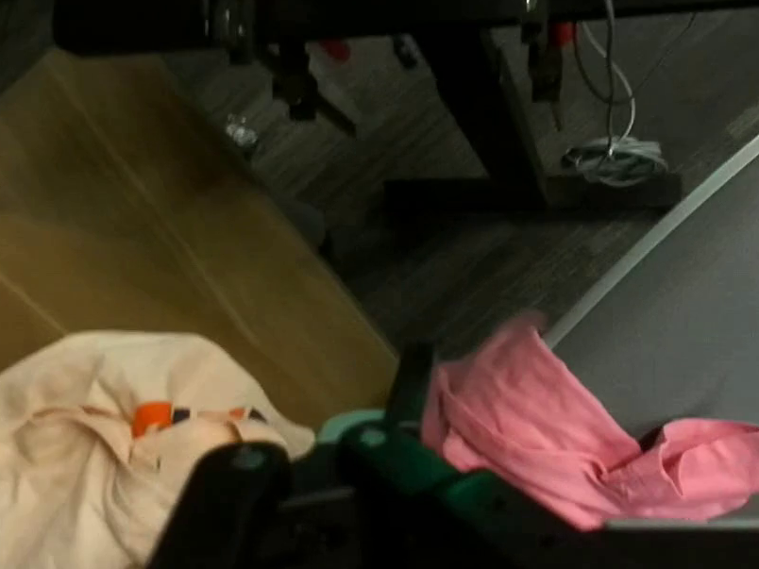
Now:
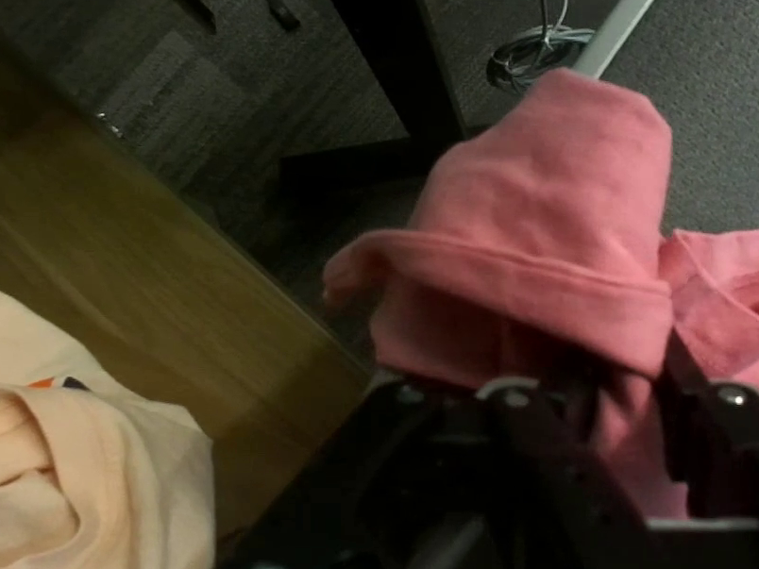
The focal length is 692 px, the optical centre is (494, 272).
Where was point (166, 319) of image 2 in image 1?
[292, 340]
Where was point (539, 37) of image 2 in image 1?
[605, 147]
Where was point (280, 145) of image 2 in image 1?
[386, 166]
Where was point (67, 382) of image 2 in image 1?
[252, 412]
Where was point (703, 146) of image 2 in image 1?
[607, 380]
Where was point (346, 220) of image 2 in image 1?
[432, 239]
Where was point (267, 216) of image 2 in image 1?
[367, 225]
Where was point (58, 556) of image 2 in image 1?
hidden
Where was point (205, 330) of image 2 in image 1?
[317, 353]
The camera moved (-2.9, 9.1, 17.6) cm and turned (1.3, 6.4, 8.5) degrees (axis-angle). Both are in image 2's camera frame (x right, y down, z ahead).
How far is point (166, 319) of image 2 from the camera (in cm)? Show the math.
In image 1: (292, 340)
Lens distortion: small
Corrected for the turn = (292, 340) rotated by (-1.3, -6.4, -8.5) degrees = (219, 395)
Shift in y = 395 - 319 = 76 px
Pixels from centre = 395 - 272 = 123 px
Depth = (focal length * move down - pixels from centre * move ahead) / shift = (692 * 9.1 - 123 * 17.6) / 76 = (6297.2 - 2164.8) / 76 = 4132.4 / 76 = 54.4 cm
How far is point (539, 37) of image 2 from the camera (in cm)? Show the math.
In image 1: (605, 147)
Lens distortion: small
Corrected for the turn = (605, 147) rotated by (-1.3, -6.4, -8.5) degrees = (509, 155)
Shift in y = 155 - 37 = 118 px
Pixels from centre = 155 - 272 = -117 px
Depth = (focal length * move down - pixels from centre * move ahead) / shift = (692 * 9.1 - (-117) * 17.6) / 118 = (6297.2 - (-2059.2)) / 118 = 8356.4 / 118 = 70.8 cm
